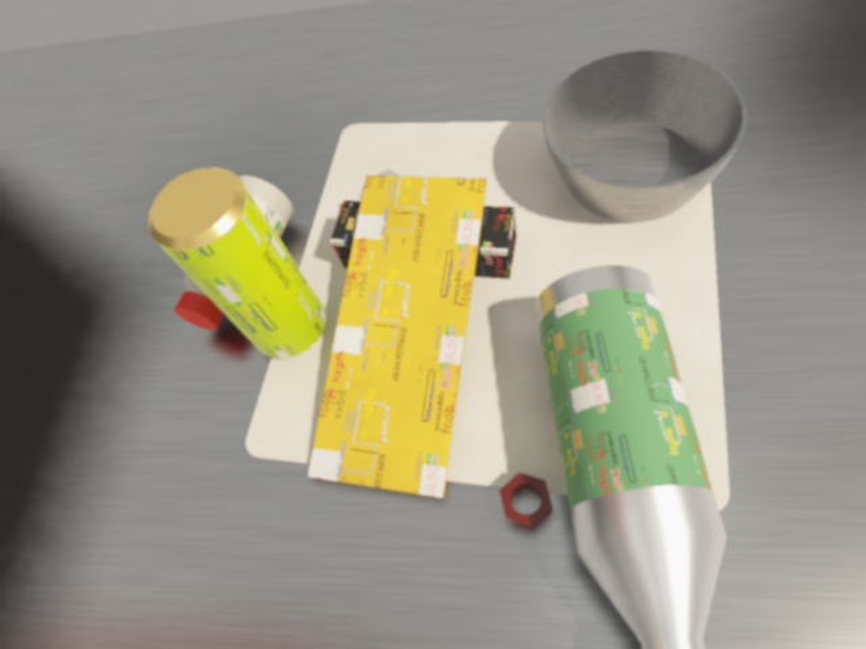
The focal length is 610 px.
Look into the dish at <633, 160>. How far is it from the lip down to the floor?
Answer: approximately 0.050 m
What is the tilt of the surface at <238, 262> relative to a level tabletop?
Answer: approximately 90 deg
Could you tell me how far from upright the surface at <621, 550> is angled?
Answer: approximately 49 deg
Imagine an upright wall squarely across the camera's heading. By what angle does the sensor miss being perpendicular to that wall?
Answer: approximately 30 deg
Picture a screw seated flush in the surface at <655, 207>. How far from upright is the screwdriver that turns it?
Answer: approximately 72 deg
